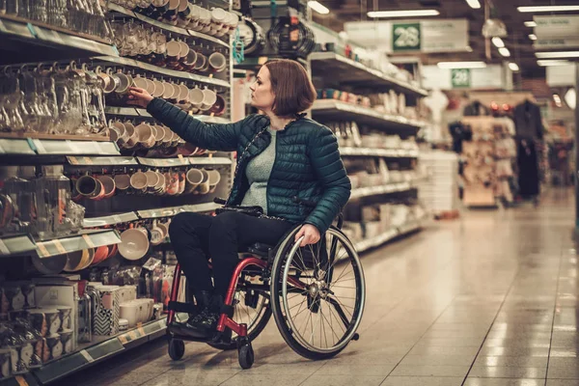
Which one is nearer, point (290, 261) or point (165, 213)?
point (290, 261)

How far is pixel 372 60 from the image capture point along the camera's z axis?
29.6ft

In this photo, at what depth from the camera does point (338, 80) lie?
375 inches

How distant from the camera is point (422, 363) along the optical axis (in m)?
3.83

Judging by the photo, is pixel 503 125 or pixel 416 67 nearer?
pixel 416 67

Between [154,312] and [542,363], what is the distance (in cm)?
187

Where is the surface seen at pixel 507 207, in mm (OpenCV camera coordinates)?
(4071, 280, 16156)

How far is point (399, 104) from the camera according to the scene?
1027cm

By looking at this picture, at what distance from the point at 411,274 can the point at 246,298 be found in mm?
3286

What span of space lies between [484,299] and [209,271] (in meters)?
2.52

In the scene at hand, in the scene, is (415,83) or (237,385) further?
(415,83)

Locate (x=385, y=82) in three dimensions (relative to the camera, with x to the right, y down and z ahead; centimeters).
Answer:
(110, -127, 990)

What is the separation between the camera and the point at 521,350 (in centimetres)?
405

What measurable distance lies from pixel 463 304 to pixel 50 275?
277cm

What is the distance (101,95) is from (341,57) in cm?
406

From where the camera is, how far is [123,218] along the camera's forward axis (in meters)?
4.09

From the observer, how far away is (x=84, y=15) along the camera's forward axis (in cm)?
328

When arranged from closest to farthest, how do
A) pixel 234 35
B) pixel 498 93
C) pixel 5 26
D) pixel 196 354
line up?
pixel 5 26, pixel 196 354, pixel 234 35, pixel 498 93

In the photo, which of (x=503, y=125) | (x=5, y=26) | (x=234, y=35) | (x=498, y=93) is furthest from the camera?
(x=498, y=93)

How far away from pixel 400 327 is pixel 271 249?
4.16 feet

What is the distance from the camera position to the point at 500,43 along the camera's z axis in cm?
2078

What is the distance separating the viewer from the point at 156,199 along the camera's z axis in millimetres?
5359

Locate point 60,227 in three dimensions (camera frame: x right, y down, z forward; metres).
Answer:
(-0.85, 0.13, 3.22)
